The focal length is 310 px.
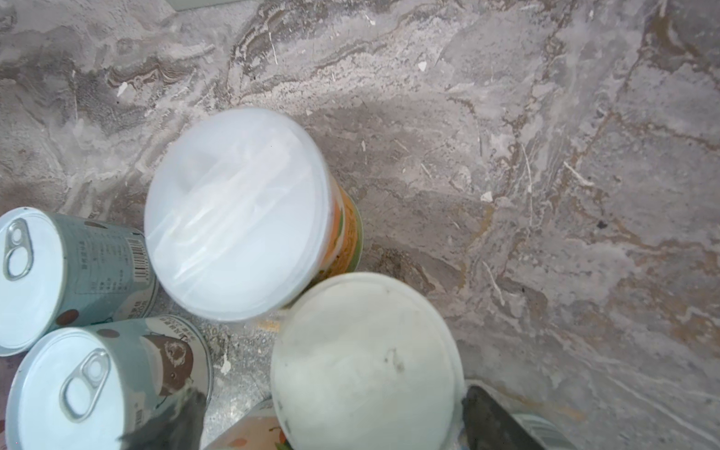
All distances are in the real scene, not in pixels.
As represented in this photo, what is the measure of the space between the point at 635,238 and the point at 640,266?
13 mm

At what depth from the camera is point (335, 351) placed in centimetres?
9.2

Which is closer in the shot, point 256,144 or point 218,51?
point 256,144

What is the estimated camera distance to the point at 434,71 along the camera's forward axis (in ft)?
0.642

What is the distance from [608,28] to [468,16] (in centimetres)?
7.4

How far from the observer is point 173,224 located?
10.8 cm

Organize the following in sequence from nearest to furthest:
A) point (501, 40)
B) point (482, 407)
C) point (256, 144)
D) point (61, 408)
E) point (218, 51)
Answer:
1. point (482, 407)
2. point (256, 144)
3. point (61, 408)
4. point (501, 40)
5. point (218, 51)

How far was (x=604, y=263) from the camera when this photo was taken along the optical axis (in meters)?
0.165

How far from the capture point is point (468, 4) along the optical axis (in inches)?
7.83

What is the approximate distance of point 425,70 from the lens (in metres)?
0.197

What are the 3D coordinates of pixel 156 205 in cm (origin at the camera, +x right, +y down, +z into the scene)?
(-7.8, -0.7, 11.0)

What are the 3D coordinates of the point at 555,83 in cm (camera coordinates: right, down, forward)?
(10.7, -7.4, 18.3)

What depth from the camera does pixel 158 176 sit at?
11.3cm

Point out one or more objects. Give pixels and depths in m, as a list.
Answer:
- white-lidded can (237, 211): 0.105 m

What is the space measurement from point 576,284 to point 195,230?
0.589 ft

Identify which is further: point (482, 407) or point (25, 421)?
point (25, 421)

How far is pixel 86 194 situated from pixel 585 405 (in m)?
0.350

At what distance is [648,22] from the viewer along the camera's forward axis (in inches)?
7.10
